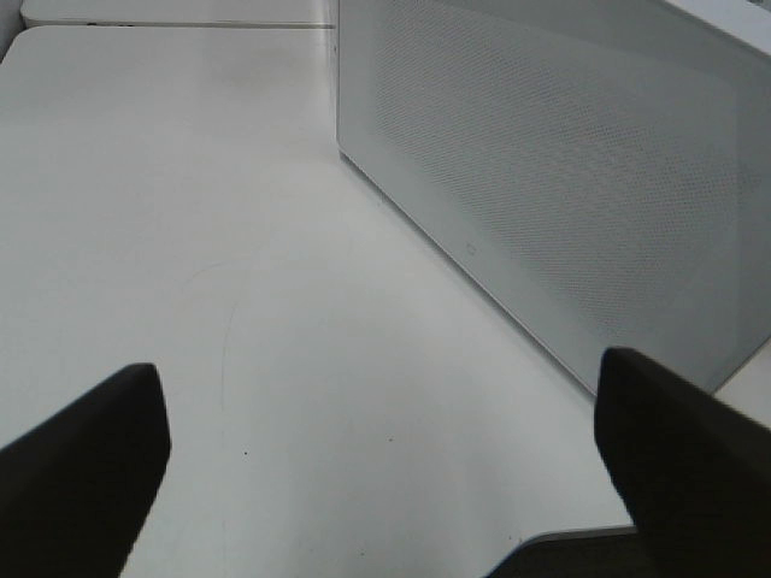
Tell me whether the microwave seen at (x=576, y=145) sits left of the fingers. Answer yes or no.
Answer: No
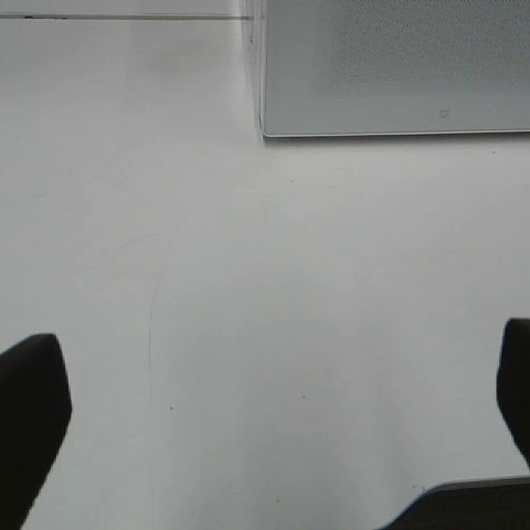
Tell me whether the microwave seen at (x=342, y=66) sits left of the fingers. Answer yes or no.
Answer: No
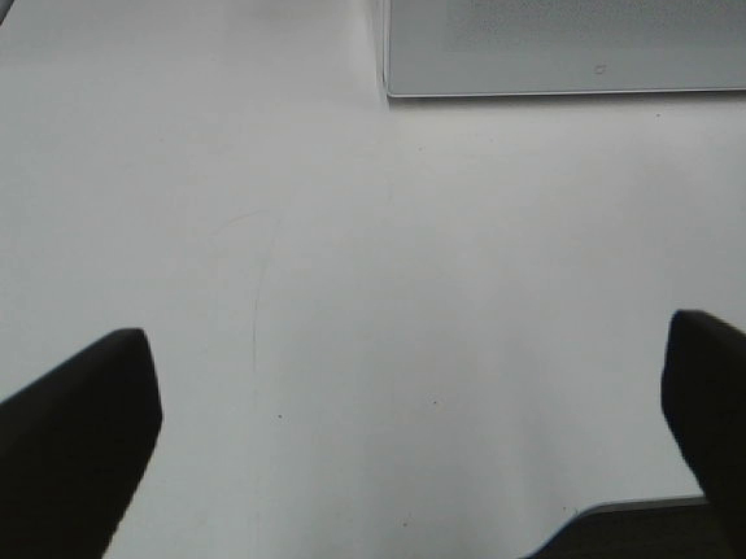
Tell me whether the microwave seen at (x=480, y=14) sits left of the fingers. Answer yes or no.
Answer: No
